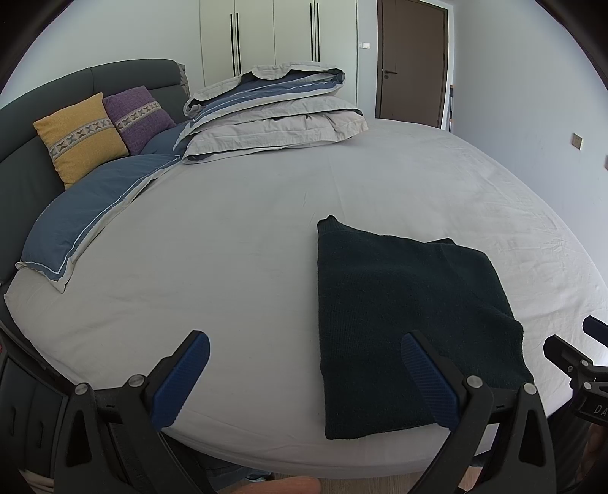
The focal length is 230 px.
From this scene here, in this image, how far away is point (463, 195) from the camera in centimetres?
53.0

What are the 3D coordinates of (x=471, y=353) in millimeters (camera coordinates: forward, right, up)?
(202, 197, -105)

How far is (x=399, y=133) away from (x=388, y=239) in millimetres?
1004

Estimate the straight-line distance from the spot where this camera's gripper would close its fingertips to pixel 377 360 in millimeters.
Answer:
127

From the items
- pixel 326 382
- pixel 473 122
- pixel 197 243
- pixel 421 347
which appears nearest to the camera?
pixel 421 347

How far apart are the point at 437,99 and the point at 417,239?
122.33 inches

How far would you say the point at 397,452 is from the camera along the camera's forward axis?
16.0 cm

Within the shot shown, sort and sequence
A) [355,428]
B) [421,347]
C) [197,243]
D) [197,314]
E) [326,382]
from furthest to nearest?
[197,243] > [197,314] > [326,382] > [355,428] > [421,347]

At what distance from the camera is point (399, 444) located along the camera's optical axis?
16.6 cm

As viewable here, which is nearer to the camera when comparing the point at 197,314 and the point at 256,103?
the point at 197,314

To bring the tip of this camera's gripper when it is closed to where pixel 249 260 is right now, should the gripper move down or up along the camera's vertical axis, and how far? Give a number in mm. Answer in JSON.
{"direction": "up", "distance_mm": 39}

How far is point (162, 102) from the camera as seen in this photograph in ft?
3.815

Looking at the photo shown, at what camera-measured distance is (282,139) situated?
2.524 feet

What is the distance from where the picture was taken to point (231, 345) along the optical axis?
0.861 feet

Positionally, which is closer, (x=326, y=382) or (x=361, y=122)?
(x=326, y=382)

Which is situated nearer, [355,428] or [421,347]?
[421,347]

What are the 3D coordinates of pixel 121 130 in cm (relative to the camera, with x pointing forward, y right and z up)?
(80.0, -95.1, 69.8)

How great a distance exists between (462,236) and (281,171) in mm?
512

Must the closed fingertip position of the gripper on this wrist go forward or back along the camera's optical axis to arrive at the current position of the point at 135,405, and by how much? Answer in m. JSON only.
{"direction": "back", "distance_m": 0.081}

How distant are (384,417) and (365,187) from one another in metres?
0.508

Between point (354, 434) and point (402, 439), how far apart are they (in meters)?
0.060

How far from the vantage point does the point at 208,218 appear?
1.606 ft

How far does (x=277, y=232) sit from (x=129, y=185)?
0.675m

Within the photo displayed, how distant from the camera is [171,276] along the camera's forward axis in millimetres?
358

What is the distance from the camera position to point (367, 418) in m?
0.172

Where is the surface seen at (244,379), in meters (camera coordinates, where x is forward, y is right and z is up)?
(0.233, -0.064, -0.129)

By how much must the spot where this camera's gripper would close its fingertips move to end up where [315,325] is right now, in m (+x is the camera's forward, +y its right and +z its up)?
(0.151, 0.017, -0.043)
